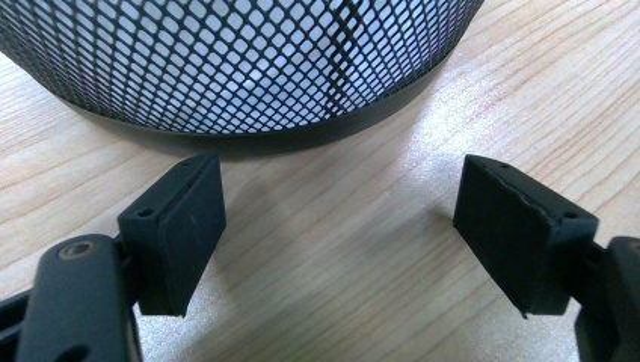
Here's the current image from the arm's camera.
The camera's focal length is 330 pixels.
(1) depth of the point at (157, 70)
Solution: 7.4 cm
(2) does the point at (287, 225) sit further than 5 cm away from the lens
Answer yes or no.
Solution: yes
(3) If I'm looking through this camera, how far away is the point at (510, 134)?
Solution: 12.4 cm
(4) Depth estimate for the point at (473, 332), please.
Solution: 9.6 cm
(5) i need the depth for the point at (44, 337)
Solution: 4.7 cm
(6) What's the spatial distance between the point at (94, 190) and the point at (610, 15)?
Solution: 23.2 cm
